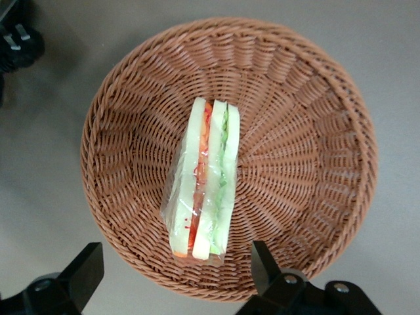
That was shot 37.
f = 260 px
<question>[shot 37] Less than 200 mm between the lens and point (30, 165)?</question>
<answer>Nope.</answer>
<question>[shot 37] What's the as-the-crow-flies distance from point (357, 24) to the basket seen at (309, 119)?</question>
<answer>~107 mm.</answer>
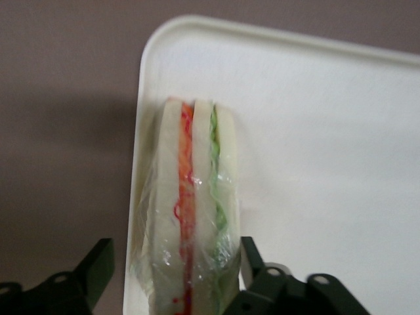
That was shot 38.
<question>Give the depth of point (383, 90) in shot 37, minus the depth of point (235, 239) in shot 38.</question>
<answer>132 mm.</answer>
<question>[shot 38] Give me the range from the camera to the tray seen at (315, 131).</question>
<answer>~191 mm.</answer>
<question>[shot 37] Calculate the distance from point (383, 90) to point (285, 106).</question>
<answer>~110 mm.</answer>
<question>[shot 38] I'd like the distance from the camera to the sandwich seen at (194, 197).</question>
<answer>~141 mm.</answer>
